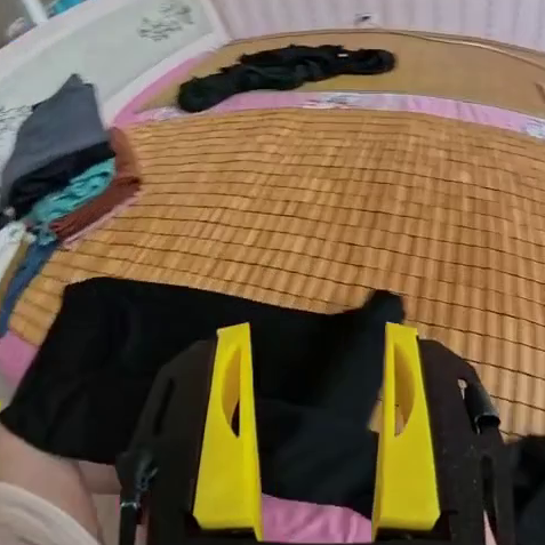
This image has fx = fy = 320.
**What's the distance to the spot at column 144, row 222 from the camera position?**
Depth: 670 mm.

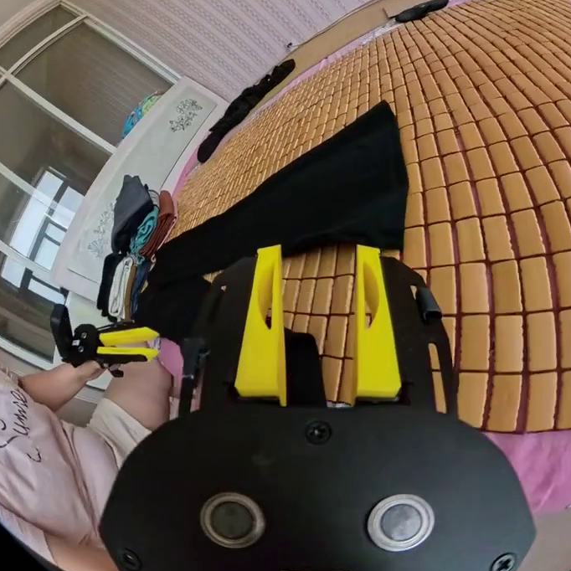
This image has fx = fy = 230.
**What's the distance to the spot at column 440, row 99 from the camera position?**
Depth: 181 mm.

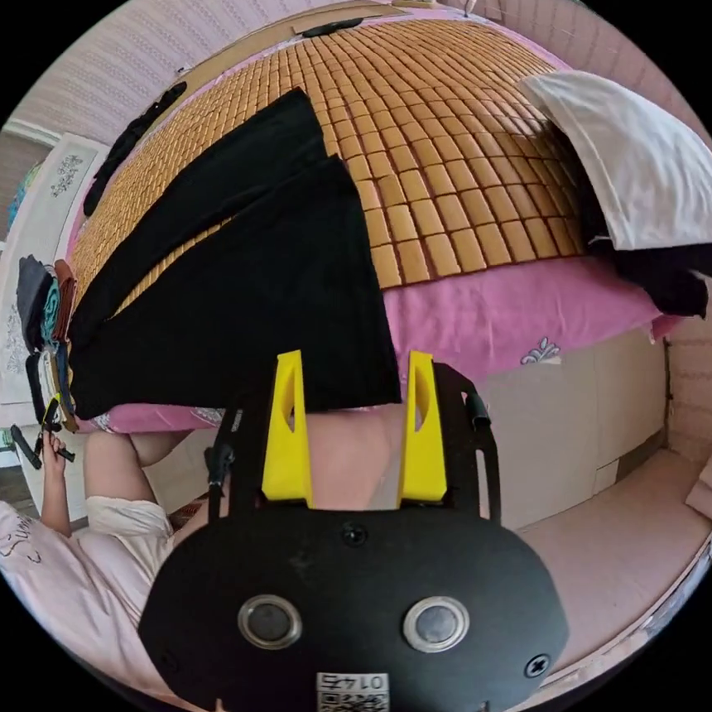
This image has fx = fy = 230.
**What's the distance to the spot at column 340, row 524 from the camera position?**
Depth: 46 mm.

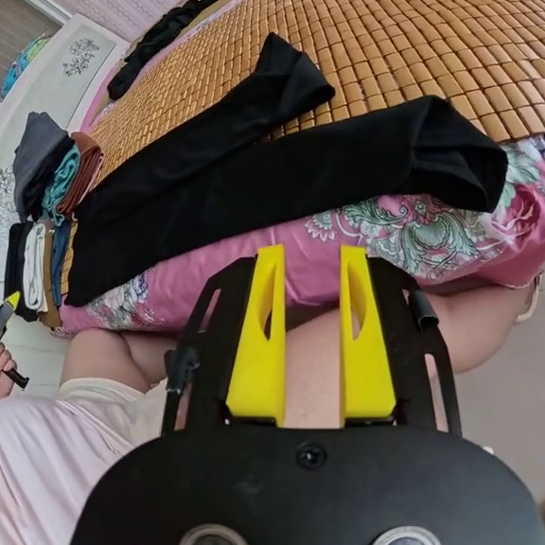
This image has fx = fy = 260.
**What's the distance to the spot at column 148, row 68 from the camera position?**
Depth: 810 mm.

